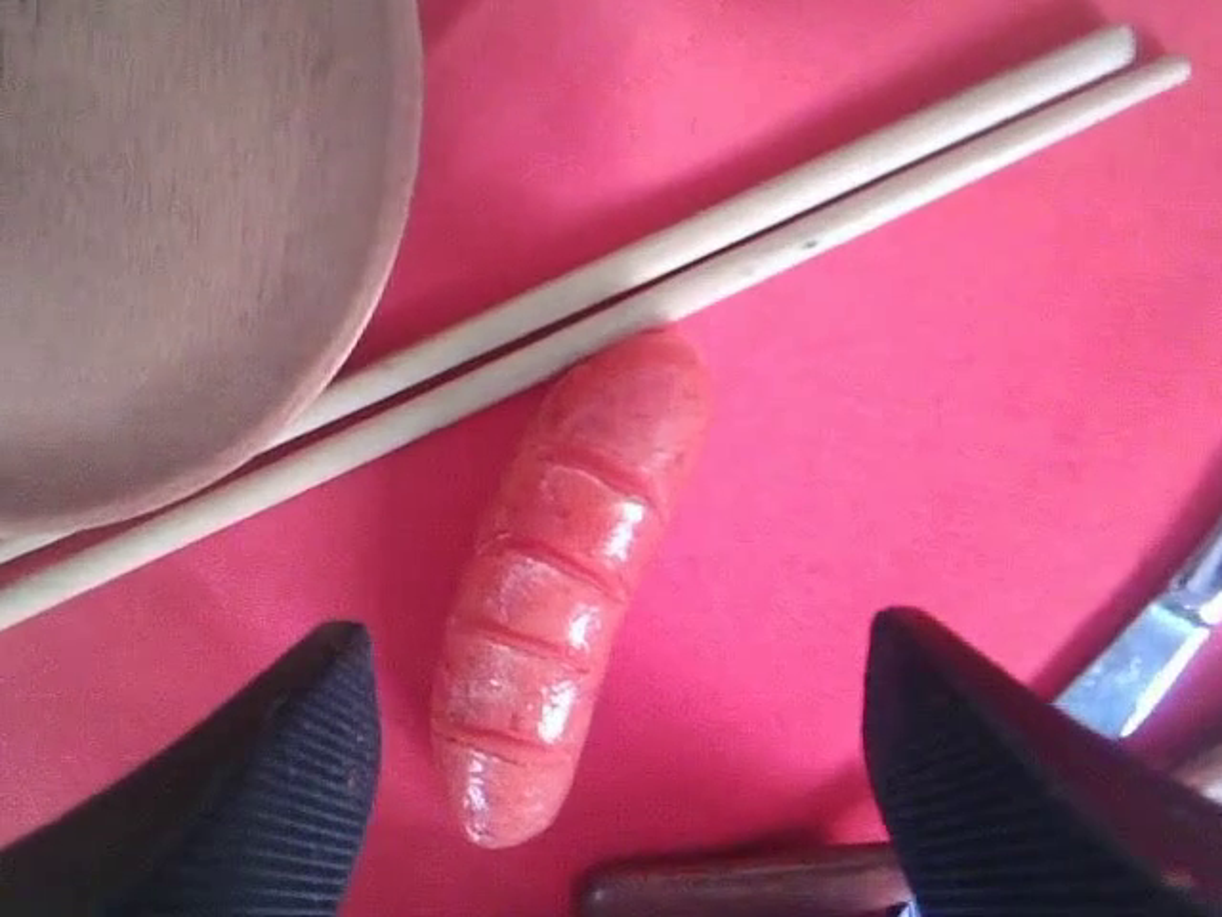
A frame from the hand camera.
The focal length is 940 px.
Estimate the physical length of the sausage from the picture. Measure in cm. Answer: 8.8 centimetres
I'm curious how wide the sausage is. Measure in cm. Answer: 2.7 centimetres
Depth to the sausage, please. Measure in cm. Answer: 14.9 centimetres
